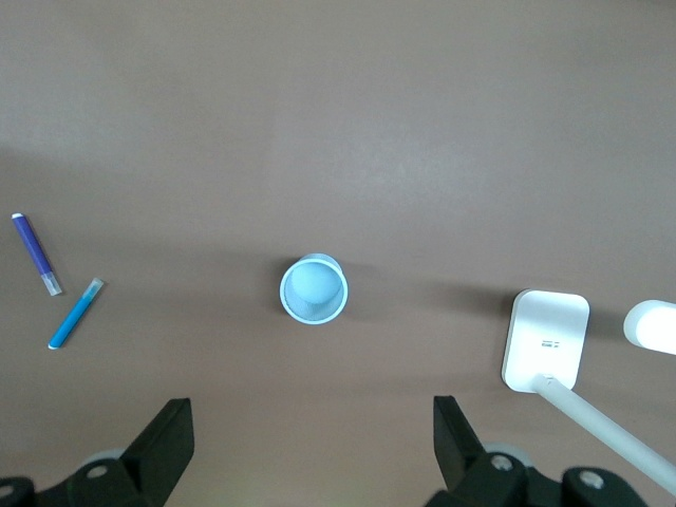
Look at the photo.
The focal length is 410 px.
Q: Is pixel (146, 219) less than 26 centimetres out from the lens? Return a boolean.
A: false
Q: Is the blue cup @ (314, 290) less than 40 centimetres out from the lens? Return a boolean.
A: false
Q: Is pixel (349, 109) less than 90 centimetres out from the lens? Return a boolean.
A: true
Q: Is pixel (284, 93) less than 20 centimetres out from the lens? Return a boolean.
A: false
